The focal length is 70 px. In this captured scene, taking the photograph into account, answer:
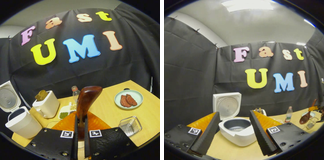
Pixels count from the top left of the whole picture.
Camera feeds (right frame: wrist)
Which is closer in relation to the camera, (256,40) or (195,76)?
(195,76)

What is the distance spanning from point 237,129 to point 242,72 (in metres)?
0.903

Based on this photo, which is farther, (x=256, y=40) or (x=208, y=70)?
(x=256, y=40)

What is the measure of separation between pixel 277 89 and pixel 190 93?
4.025ft

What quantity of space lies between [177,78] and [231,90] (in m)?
0.804

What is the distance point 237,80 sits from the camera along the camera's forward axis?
3.672 feet

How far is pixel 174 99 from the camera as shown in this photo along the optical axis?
0.448m

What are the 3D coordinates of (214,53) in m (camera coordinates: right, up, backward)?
(-0.593, 0.630, -1.299)

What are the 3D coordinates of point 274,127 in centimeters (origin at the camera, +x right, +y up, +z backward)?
(4.5, -7.4, -7.0)

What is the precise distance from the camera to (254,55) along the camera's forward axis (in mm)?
1181

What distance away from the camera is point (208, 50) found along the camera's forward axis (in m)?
1.129

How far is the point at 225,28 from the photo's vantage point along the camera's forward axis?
202.9 cm

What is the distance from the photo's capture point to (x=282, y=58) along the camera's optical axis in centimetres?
108.1

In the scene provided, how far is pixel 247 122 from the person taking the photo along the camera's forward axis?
1.704 ft

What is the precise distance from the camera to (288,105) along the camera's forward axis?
90.3 cm

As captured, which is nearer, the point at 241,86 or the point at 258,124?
the point at 258,124

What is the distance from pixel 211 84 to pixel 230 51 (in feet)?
2.625
